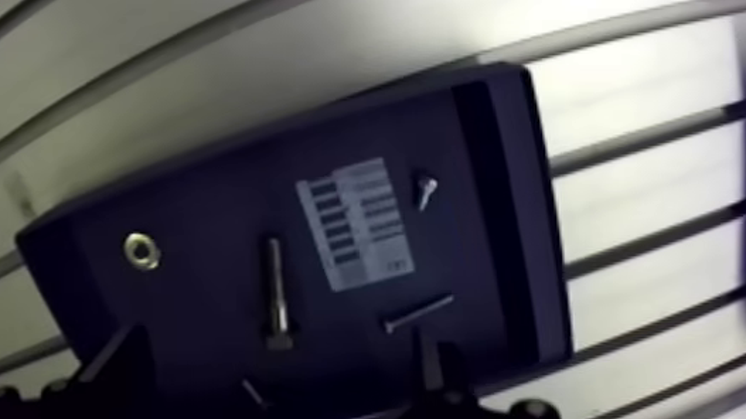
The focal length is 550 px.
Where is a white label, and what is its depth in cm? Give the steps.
Location: (348, 201)
Edges: (338, 170), (375, 280)
Size in the image = √((375 − 338)² + (280 − 170)²) = 116 px
Physical size ≈ 4.9 cm
Depth = focal length × physical size / size in the image = 550 × 4.9 / 116 = 23.2 cm
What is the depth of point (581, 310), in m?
0.246
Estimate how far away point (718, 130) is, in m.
0.207
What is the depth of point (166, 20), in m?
0.183
